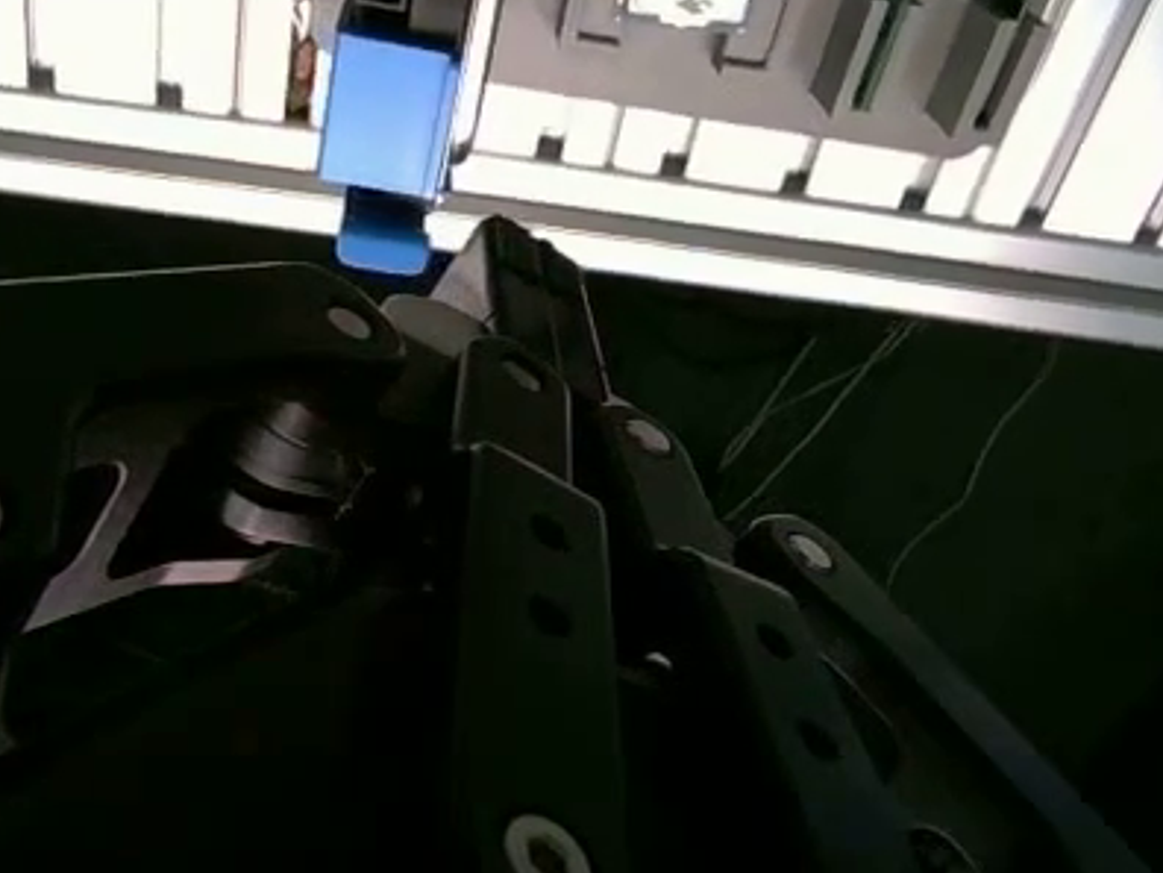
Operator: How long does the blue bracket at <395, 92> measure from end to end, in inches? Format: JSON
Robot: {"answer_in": 1.5}
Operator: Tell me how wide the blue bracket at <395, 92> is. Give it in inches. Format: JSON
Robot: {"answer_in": 0.8}
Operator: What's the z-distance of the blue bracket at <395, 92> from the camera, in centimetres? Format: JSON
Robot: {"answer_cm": 19.2}
